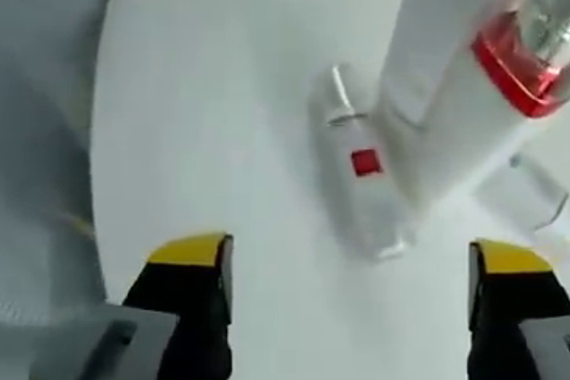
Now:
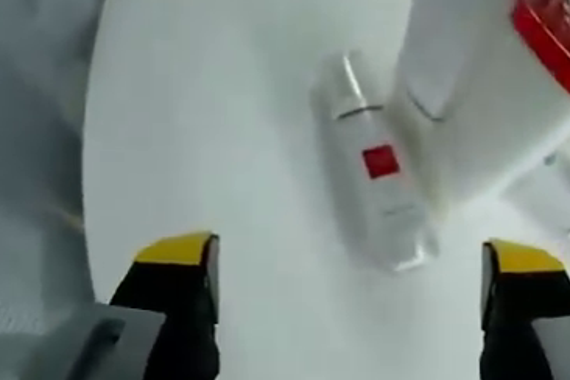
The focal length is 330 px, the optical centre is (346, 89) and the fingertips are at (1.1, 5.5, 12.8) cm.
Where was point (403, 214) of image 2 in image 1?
[386, 209]
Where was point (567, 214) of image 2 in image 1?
[535, 212]
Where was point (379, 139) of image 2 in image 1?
[365, 143]
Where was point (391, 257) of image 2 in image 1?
[376, 248]
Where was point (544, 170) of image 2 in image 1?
[511, 172]
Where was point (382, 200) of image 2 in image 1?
[367, 197]
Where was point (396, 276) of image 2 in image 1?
[380, 264]
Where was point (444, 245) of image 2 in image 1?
[421, 236]
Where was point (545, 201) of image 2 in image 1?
[514, 200]
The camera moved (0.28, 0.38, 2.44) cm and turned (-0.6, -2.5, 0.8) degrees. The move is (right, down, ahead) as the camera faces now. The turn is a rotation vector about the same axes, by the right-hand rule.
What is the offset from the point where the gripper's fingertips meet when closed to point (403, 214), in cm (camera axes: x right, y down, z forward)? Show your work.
Same point in image 1: (386, 209)
Lens distortion: too large to triangulate
Depth ≈ 14.1 cm
Right of the camera ≈ 2.6 cm
Down from the camera ≈ 5.7 cm
Offset = (right, down, depth) − fingertips = (2.6, 5.7, 14.1) − (1.1, 5.5, 12.8) = (1.5, 0.2, 1.3) cm
Between the fingers? maybe
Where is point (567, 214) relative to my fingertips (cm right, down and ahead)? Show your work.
Same point in image 1: (535, 212)
Lens distortion: too large to triangulate
Depth ≈ 14.9 cm
Right of the camera ≈ 12.7 cm
Down from the camera ≈ 7.2 cm
Offset = (right, down, depth) − fingertips = (12.7, 7.2, 14.9) − (1.1, 5.5, 12.8) = (11.6, 1.7, 2.1) cm
Between the fingers? no
